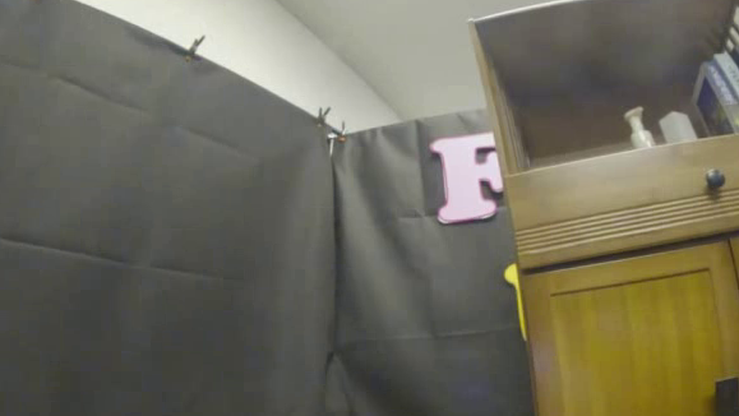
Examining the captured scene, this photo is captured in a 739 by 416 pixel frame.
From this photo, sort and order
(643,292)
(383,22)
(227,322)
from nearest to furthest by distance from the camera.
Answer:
(643,292) < (227,322) < (383,22)

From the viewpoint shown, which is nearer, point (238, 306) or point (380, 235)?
point (238, 306)

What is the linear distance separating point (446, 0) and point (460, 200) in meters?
1.984

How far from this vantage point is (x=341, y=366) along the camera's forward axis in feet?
3.882

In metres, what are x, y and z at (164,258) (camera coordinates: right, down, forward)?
(-0.510, 0.119, 0.909)

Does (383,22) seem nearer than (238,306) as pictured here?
No

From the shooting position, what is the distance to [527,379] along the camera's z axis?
982 millimetres

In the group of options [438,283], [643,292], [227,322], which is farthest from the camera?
[438,283]

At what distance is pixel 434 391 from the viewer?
105.8 cm

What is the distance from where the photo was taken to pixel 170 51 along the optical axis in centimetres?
112.3

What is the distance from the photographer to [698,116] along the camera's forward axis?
76.8 cm

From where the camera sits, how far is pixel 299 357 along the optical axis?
106.2 cm

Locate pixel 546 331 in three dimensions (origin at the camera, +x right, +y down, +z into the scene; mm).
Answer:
(232, 182, 476)

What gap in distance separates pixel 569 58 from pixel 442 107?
8.982ft

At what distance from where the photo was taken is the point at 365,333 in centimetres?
120.1

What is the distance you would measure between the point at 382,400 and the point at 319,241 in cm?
61.5

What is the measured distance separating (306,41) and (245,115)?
5.478 ft

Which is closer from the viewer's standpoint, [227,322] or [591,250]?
[591,250]

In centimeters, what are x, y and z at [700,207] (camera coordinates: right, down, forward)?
(43.5, -1.9, 41.6)

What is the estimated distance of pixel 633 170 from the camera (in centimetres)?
48.9

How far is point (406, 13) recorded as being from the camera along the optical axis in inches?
103.47

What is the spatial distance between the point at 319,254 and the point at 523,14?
100.3cm

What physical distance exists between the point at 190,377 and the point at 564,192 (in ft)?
2.903
